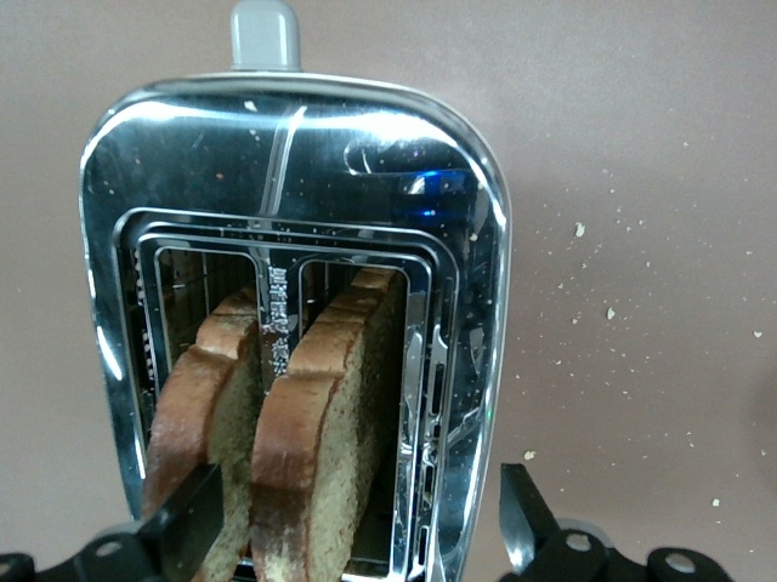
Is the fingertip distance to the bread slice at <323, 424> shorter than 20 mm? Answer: No.
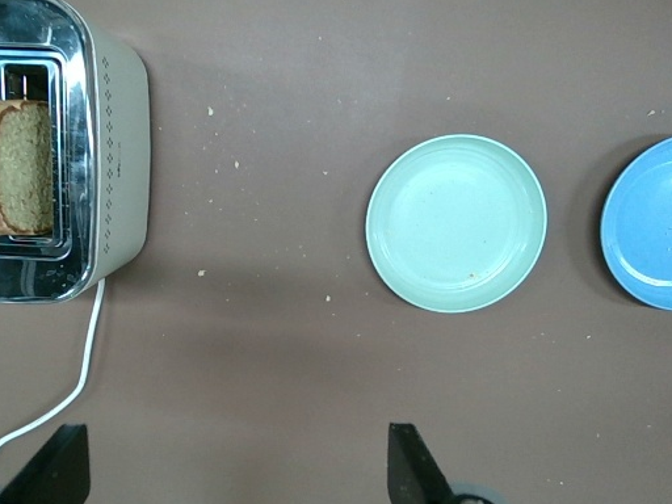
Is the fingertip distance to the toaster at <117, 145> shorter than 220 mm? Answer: No.
